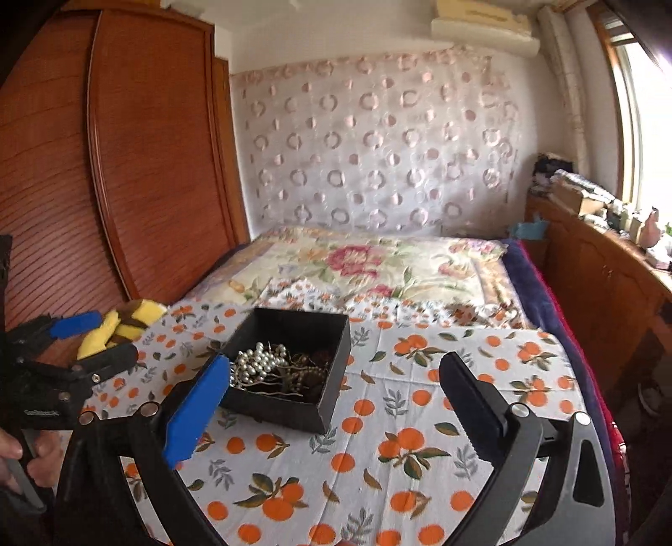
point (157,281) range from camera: 34.8 inches
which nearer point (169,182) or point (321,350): point (321,350)
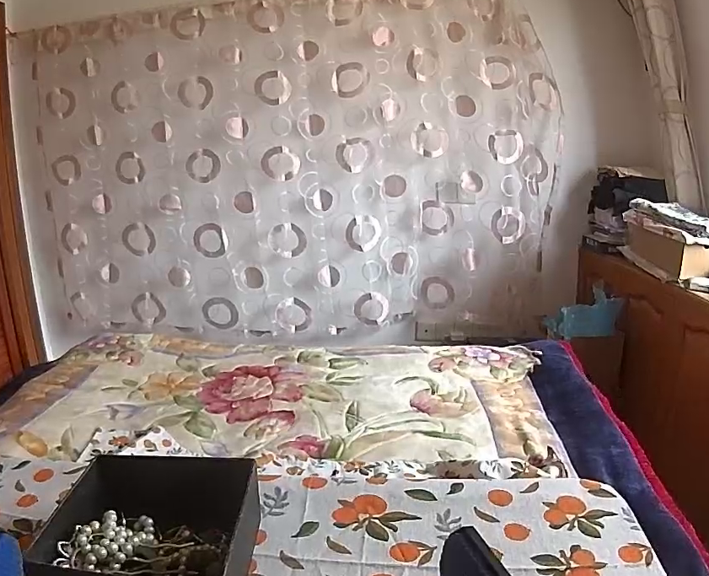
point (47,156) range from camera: 80.3 inches
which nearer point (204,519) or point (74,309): point (204,519)
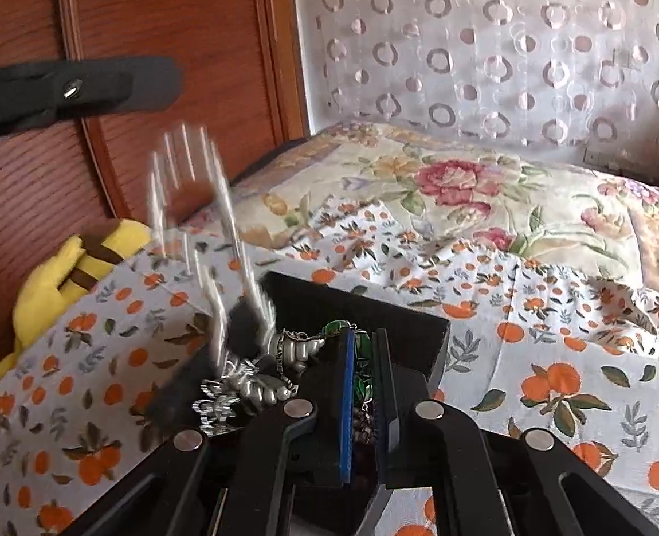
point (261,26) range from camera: 39.9 inches
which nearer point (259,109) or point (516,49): point (259,109)
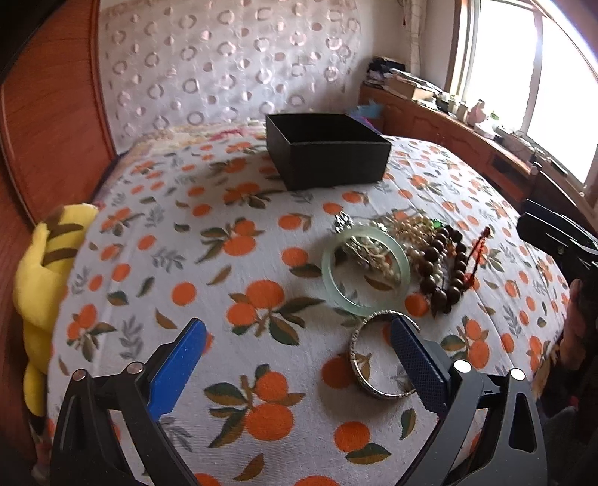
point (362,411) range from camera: 4.4 inches
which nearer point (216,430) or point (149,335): point (216,430)
